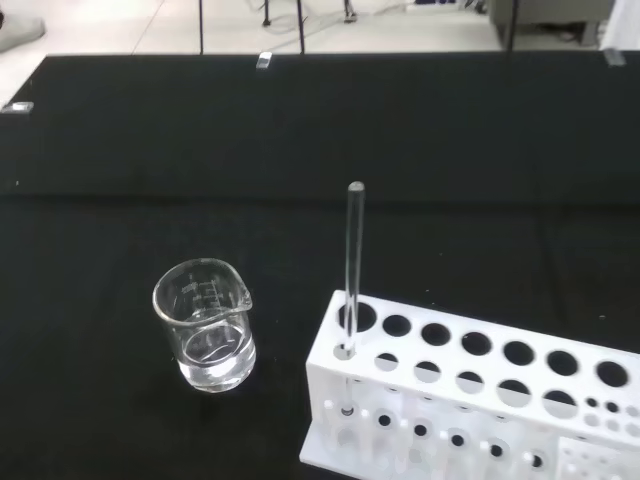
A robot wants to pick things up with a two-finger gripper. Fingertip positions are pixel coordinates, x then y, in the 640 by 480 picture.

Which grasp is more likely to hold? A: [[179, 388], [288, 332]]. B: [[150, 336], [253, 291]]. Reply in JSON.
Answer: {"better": "B", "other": "misses"}

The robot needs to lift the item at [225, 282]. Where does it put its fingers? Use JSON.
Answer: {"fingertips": [[148, 331], [259, 296]]}

